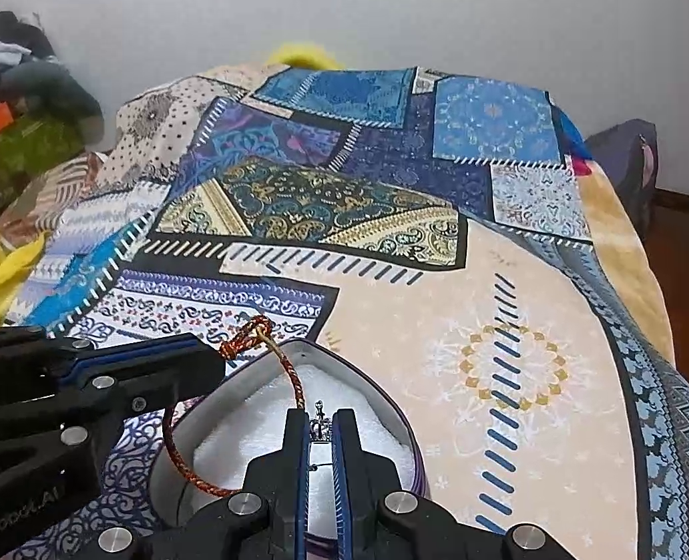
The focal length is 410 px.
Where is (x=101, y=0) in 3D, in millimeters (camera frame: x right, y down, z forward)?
(-886, -1114, 1106)

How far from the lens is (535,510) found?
125 millimetres

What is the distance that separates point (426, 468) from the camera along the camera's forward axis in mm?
151

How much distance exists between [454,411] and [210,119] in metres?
0.527

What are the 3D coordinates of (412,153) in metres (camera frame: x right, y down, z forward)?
(0.099, -0.182, 0.572)

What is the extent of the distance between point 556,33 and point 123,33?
152.6 centimetres

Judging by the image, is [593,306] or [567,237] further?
[567,237]

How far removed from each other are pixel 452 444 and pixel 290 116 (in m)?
0.579

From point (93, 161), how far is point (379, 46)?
3.079 ft

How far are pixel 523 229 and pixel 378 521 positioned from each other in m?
0.435

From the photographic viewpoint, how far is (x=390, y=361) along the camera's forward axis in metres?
0.202

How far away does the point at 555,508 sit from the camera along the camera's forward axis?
124 millimetres

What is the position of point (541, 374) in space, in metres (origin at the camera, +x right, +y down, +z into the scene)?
(0.095, 0.042, 0.178)

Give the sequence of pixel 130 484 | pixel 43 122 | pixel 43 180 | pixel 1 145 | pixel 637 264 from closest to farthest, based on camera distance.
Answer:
pixel 130 484
pixel 637 264
pixel 43 180
pixel 1 145
pixel 43 122

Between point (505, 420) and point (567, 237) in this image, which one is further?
point (567, 237)

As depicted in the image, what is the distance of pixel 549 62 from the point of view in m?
1.114

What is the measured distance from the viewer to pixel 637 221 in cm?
106.4

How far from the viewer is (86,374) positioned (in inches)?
4.26

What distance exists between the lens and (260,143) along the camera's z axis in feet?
1.725

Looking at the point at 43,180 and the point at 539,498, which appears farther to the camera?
the point at 43,180

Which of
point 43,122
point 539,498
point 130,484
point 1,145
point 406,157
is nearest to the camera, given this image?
point 539,498

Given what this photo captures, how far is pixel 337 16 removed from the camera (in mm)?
1149

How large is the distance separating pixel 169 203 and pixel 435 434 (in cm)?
28.4
